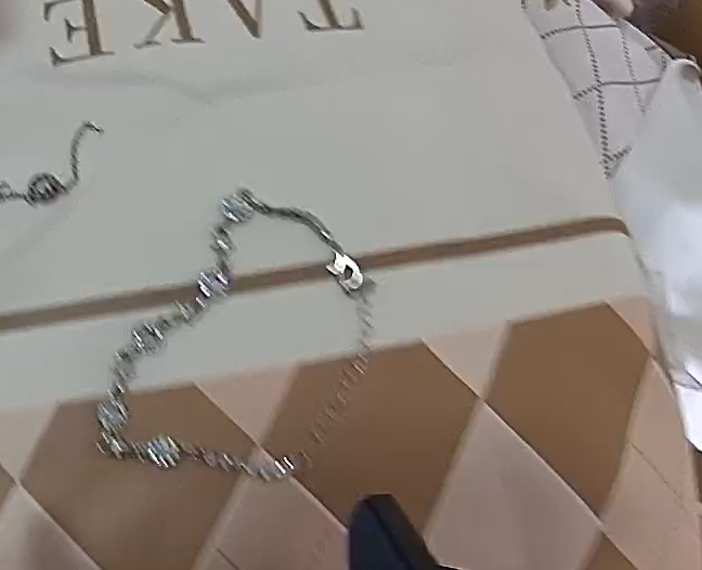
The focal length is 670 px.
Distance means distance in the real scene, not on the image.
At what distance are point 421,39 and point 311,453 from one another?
0.132 m

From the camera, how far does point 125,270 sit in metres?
0.164

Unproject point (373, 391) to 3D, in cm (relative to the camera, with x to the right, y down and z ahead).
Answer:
(0.6, 2.7, 17.0)

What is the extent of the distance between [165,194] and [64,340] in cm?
4.7

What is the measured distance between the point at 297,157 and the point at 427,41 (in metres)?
0.064

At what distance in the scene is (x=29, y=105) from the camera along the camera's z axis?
0.171 meters

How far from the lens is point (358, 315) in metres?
0.175

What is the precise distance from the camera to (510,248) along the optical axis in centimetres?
19.1

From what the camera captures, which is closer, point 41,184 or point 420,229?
point 41,184

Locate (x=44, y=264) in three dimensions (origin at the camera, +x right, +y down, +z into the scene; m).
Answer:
(-0.078, -0.006, 0.159)

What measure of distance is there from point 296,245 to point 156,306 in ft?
0.131

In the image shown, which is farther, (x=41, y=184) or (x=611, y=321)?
(x=611, y=321)

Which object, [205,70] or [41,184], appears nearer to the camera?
[41,184]

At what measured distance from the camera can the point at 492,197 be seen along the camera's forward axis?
0.194 m

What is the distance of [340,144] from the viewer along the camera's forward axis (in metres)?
0.187

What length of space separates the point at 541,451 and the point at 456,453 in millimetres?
26

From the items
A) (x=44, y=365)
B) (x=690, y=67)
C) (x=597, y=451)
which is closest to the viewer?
(x=44, y=365)

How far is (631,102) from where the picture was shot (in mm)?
546

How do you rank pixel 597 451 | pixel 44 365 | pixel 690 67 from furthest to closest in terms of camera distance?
pixel 690 67, pixel 597 451, pixel 44 365

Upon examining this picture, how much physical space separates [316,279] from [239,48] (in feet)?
0.243

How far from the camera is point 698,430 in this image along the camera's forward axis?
504 mm

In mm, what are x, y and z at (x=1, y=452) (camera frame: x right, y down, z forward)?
(-84, 42, 144)

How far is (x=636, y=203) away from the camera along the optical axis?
0.519 metres
